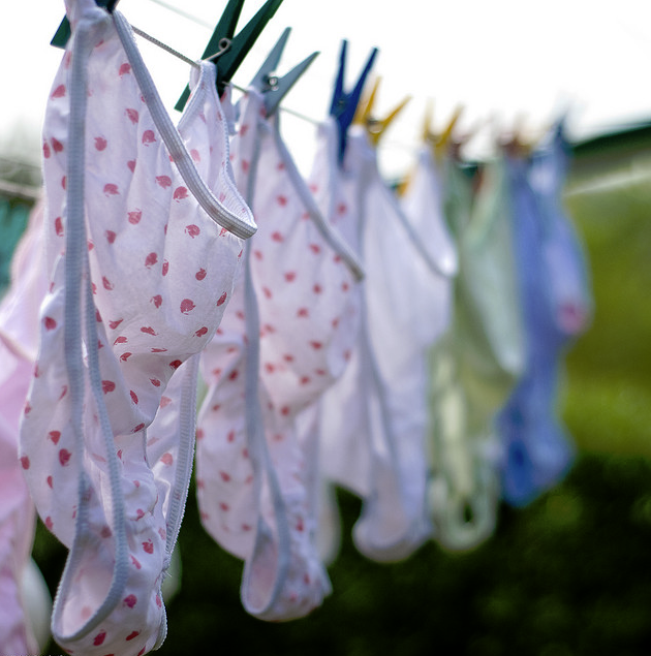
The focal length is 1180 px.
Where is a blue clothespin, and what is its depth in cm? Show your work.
Location: (347, 99)
Opposite edges: (339, 162), (347, 42)
Apparent size = sqrt((347 - 339)^2 + (162 - 42)^2) = 120 px
Physical size ≈ 6.9 cm
Depth = focal length * physical size / apparent size = 1180 * 6.9 / 120 = 67.8 cm
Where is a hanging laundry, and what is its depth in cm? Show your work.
Location: (275, 378)
Opposite edges: (258, 93), (262, 618)
Apparent size = sqrt((262 - 258)^2 + (618 - 93)^2) = 525 px
Physical size ≈ 27.9 cm
Depth = focal length * physical size / apparent size = 1180 * 27.9 / 525 = 62.7 cm
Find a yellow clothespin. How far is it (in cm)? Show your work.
Location: (436, 138)
Opposite edges: (401, 195), (460, 104)
Apparent size = sqrt((460 - 401)^2 + (195 - 104)^2) = 108 px
Physical size ≈ 7.4 cm
Depth = focal length * physical size / apparent size = 1180 * 7.4 / 108 = 80.9 cm
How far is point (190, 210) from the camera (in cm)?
51.4
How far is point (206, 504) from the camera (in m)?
0.626
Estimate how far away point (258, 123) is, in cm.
60.4
